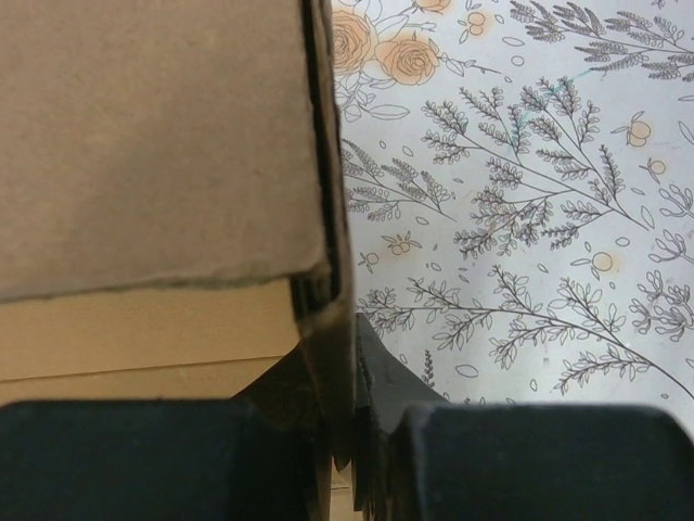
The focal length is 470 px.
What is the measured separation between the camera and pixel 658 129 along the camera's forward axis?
230mm

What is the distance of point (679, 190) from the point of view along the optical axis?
0.734ft

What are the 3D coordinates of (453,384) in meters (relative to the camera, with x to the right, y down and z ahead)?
(0.049, 0.058, 0.216)

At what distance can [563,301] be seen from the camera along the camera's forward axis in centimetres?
21.9

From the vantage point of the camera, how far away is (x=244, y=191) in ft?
0.206

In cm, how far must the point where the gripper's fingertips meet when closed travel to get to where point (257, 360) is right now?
8.2

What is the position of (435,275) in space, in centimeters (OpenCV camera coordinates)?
(4.2, 0.7, 22.7)

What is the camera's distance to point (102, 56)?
0.066m

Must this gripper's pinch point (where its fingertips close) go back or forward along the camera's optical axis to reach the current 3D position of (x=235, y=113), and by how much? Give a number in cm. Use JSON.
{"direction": "back", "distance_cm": 8.4}

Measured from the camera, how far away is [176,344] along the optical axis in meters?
0.215

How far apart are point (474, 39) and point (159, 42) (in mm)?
221

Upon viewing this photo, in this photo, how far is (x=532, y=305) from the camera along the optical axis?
8.66 inches

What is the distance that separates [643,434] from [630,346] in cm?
21.3

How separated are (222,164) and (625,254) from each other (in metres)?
0.216

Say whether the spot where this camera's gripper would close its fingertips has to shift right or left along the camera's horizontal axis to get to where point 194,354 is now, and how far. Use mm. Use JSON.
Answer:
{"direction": "left", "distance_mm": 69}

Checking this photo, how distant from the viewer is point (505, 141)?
0.773 ft

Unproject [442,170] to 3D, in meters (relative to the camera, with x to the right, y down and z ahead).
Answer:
(0.048, -0.045, 0.236)

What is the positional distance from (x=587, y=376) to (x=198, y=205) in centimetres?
20.6

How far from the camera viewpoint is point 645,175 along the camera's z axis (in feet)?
0.743

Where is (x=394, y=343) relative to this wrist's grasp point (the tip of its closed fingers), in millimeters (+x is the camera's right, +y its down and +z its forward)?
(24, 19, 73)

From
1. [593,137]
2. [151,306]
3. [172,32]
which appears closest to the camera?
[172,32]

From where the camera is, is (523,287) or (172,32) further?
(523,287)

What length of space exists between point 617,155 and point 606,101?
0.029m

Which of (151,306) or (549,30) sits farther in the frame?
(549,30)

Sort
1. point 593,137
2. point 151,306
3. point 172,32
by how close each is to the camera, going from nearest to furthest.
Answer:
point 172,32, point 151,306, point 593,137

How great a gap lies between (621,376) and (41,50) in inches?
9.31

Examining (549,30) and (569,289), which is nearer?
(569,289)
